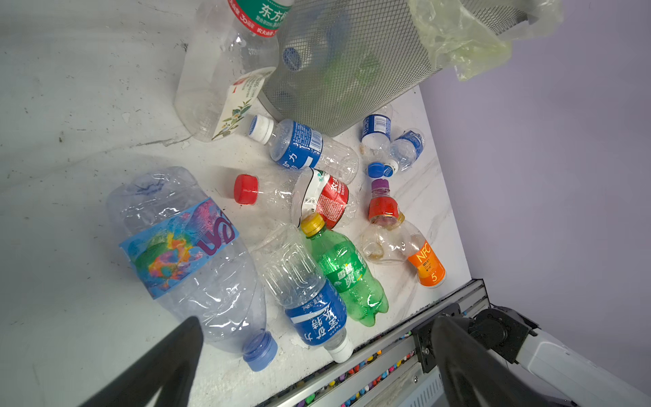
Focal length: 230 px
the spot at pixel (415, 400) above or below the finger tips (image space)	below
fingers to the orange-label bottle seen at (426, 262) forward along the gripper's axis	269 millimeters
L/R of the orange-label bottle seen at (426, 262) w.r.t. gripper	right
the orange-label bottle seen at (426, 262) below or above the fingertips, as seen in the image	above
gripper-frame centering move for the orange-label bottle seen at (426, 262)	202 millimeters right; 199 millimeters down
